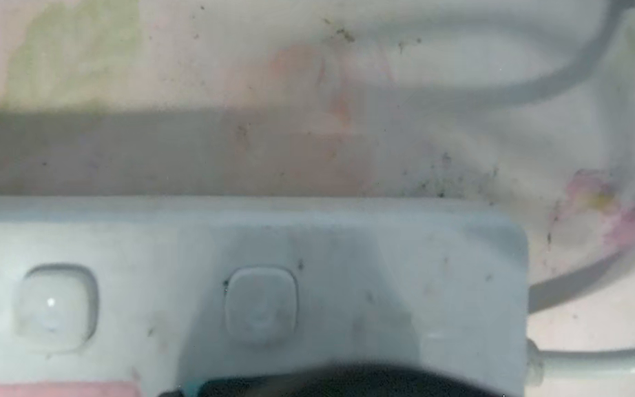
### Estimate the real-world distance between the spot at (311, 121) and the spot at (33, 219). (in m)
About 0.070m.

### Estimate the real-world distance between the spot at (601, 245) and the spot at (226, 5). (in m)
About 0.126m.

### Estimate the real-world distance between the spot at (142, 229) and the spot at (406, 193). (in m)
About 0.073m.

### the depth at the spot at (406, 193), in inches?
5.3in.

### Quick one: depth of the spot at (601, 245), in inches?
Somewhere near 5.6in.

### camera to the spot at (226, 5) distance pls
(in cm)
12.0cm.

